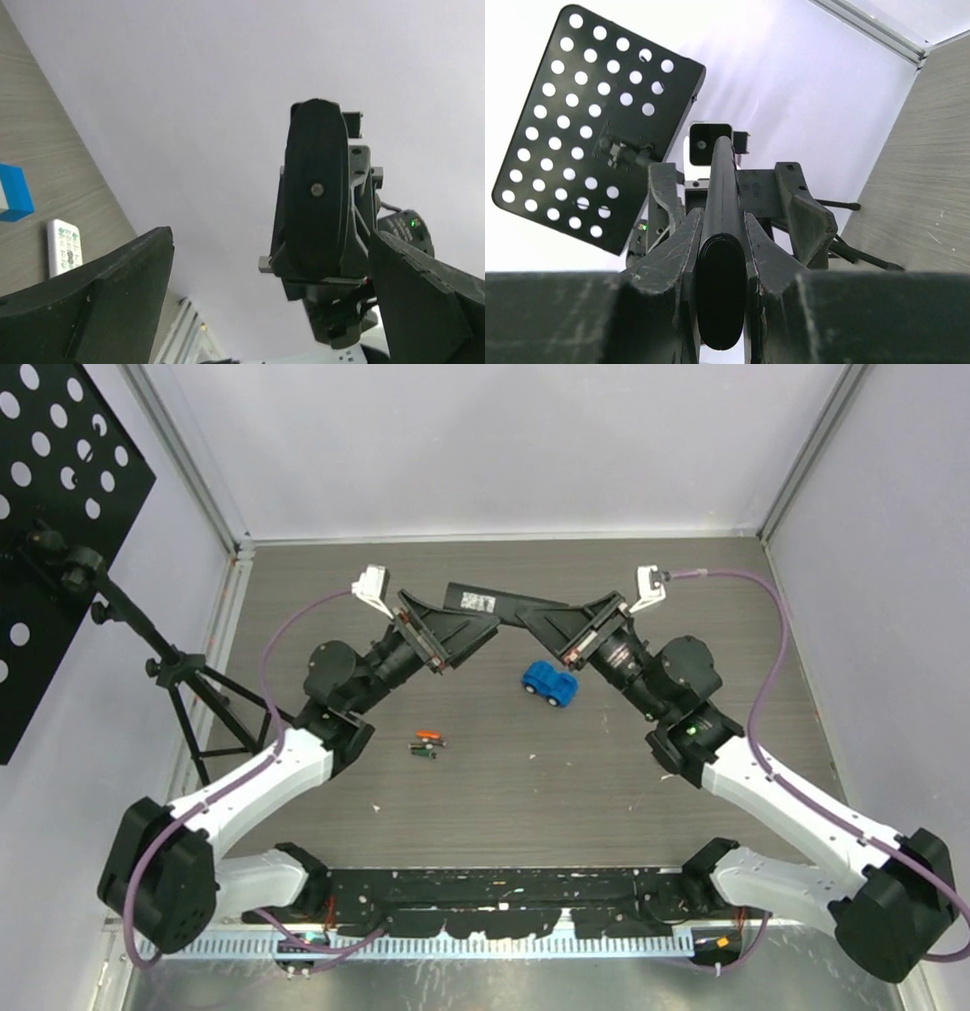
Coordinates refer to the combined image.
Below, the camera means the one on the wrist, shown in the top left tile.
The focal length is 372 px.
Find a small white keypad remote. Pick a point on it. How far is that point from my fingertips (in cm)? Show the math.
Where the fingertips would meet: at (268, 237), depth ~ 14.9 cm
Small white keypad remote: at (64, 246), depth ~ 51.3 cm
Ahead = object depth - fingertip depth = 51.3 - 14.9 = 36.4 cm
Right of the fingertips ~ -29.1 cm
Down from the fingertips ~ 5.9 cm
Total distance = sqrt(ahead**2 + right**2 + down**2) = sqrt(36.4**2 + (-29.1)**2 + 5.9**2) = 47.0 cm
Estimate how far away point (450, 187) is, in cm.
78.1
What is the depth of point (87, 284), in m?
0.087
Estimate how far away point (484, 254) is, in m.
0.813
